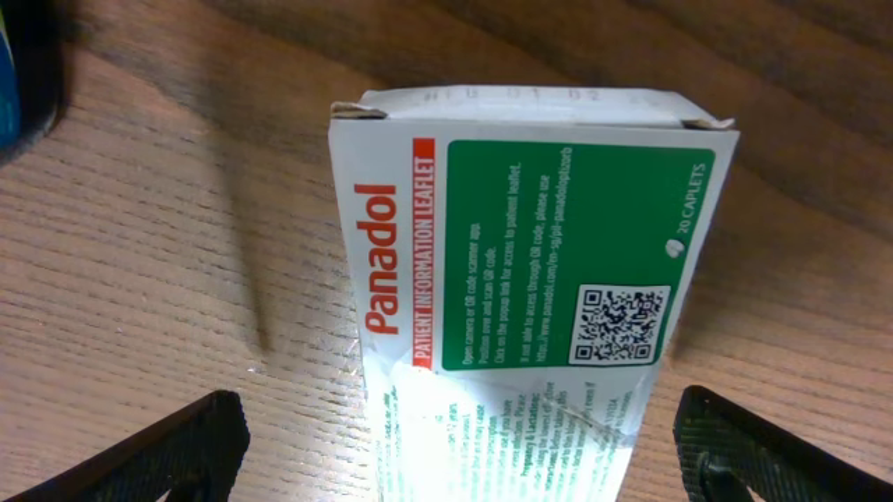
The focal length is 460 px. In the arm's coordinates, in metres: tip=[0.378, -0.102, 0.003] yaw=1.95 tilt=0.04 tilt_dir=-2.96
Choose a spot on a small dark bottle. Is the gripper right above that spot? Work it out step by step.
Small dark bottle: pixel (32, 85)
Where the gripper would land: (445, 411)
Error right in the picture ~ -0.070 m
Error up in the picture ~ 0.063 m
Picture right, in the arm's axes = (cos(yaw), sin(yaw)) = (cos(1.95), sin(1.95)) = (-0.370, 0.929)
Picture up, in the arm's axes = (-sin(yaw), cos(yaw)) = (-0.929, -0.370)
Move = error right * picture right + error up * picture up = -0.070 * (-0.370, 0.929) + 0.063 * (-0.929, -0.370) = (-0.033, -0.088) m
New position = tip + move = (0.378, -0.102) + (-0.033, -0.088) = (0.345, -0.190) m
Distance to move = sqrt((-0.033)**2 + (-0.088)**2) = 0.094 m
Lined up (within 0.02 m)? 0.094 >= 0.02, so no
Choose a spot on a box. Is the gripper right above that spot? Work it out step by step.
Box: pixel (528, 194)
Where the gripper would land: (445, 411)
Error right in the picture ~ 0.010 m
Error up in the picture ~ 0.052 m
Picture right, in the arm's axes = (cos(yaw), sin(yaw)) = (cos(1.95), sin(1.95)) = (-0.370, 0.929)
Picture up, in the arm's axes = (-sin(yaw), cos(yaw)) = (-0.929, -0.370)
Move = error right * picture right + error up * picture up = 0.010 * (-0.370, 0.929) + 0.052 * (-0.929, -0.370) = (-0.052, -0.010) m
New position = tip + move = (0.378, -0.102) + (-0.052, -0.010) = (0.326, -0.112) m
Distance to move = sqrt((-0.052)**2 + (-0.010)**2) = 0.053 m
Lined up (within 0.02 m)? 0.053 >= 0.02, so no
